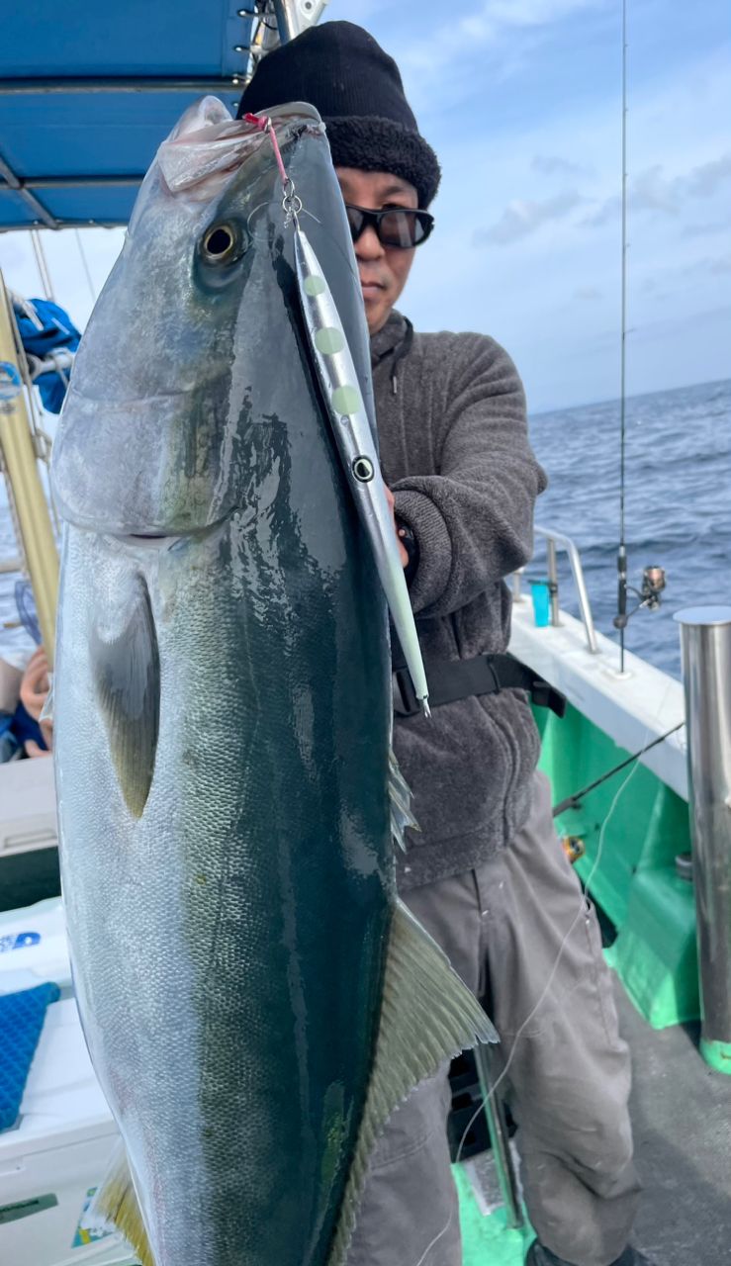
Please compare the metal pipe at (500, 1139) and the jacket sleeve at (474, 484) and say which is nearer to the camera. The jacket sleeve.
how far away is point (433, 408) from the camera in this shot 113.2 cm.
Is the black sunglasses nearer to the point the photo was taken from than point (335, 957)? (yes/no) No.
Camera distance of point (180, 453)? 65.9 cm.
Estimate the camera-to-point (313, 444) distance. 68.0 cm.
